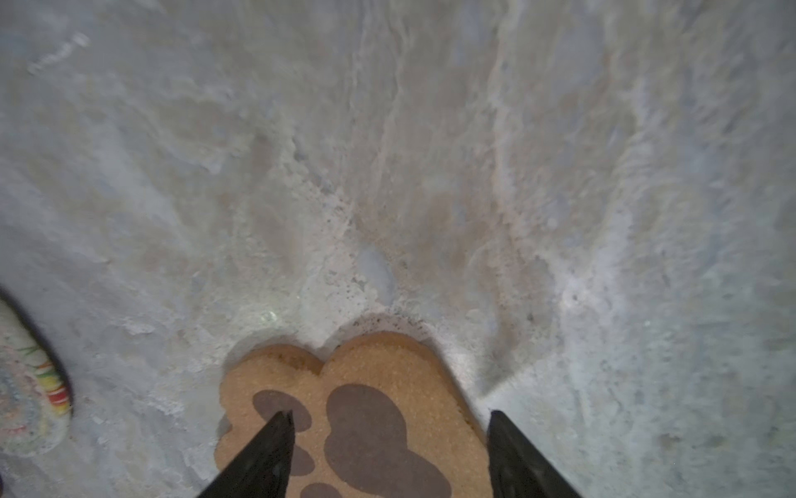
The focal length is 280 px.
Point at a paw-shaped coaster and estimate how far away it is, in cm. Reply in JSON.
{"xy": [388, 436], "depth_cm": 11.2}
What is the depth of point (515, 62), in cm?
6.9
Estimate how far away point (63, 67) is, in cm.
8.7
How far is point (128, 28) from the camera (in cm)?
8.0
